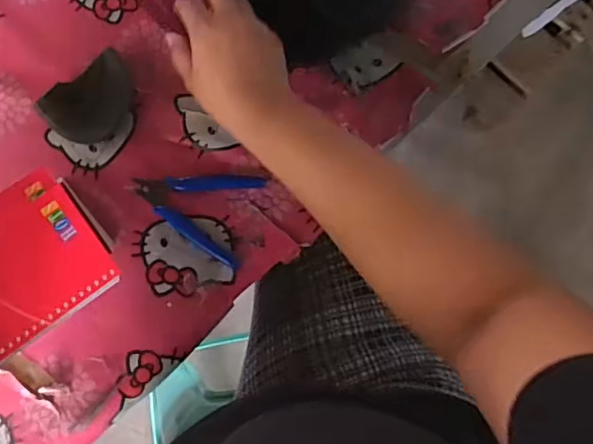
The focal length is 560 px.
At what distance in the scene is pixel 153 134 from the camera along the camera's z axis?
51.0 centimetres

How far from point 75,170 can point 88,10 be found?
0.163m

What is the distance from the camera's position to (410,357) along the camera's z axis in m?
0.521

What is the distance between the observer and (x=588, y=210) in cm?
129.2

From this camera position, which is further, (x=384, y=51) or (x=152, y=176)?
(x=384, y=51)

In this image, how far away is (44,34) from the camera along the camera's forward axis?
504 millimetres

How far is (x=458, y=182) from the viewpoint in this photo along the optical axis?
133.4 centimetres

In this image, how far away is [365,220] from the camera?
0.406m

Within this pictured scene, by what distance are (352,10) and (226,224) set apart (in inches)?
9.38

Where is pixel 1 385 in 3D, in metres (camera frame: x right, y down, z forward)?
(-0.253, 0.140, 0.450)

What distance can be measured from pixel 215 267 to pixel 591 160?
105.0 centimetres

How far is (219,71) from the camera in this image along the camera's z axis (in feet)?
1.367

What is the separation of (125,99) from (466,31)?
33.8cm

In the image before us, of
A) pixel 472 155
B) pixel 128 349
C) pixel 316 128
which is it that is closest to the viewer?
pixel 316 128

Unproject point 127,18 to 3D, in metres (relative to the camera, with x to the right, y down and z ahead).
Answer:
(-0.168, -0.202, 0.523)

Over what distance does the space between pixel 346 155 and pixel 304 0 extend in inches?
8.18

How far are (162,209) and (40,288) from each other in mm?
152

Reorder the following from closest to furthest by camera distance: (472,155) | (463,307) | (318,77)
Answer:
(463,307) < (318,77) < (472,155)

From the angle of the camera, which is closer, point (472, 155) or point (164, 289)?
point (164, 289)

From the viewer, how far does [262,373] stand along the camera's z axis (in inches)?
21.46

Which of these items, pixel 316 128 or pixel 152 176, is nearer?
pixel 316 128

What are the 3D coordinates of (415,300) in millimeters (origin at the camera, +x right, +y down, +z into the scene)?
(76, 52, 396)

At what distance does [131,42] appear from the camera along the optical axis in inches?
20.47
